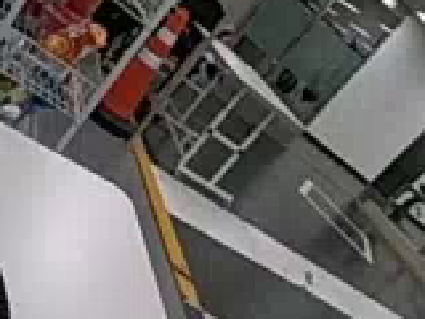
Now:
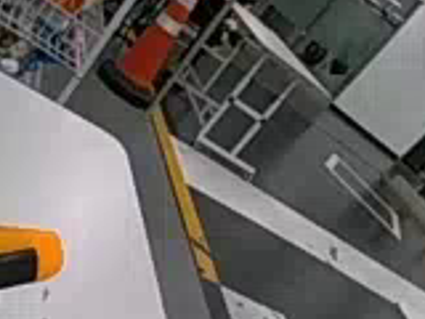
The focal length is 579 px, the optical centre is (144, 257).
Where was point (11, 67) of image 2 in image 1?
[13, 113]
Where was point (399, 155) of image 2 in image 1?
[369, 180]
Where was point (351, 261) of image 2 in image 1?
[326, 285]
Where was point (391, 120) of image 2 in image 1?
[361, 147]
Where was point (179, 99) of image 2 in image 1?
[158, 128]
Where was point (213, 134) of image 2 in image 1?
[193, 164]
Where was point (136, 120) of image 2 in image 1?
[119, 150]
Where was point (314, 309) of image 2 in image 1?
out of view
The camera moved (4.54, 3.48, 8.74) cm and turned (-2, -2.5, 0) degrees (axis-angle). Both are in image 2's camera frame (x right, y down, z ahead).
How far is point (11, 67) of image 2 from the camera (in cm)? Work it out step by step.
Same point in image 1: (13, 113)
Lens distortion: small
Without the rotation = (13, 113) rotated by (2, 2.5, 0) degrees = (38, 93)
Shift in x = 38 - 11 = 27 px
Pixels from centre = 38 - 144 = -106 px
Depth = (focal length × move right - pixels from centre × move ahead) / shift = (579 × 4.54 - (-106) × 8.74) / 27 = (2628.66 - (-926.44)) / 27 = 3555.1 / 27 = 131.7 cm
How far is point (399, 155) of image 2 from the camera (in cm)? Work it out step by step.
Same point in image 1: (369, 180)
Lens distortion: small
Without the rotation = (369, 180) rotated by (2, 2.5, 0) degrees = (400, 158)
Shift in y = 158 - 155 = 3 px, too small to triangulate
Estimated depth ≈ 722.5 cm
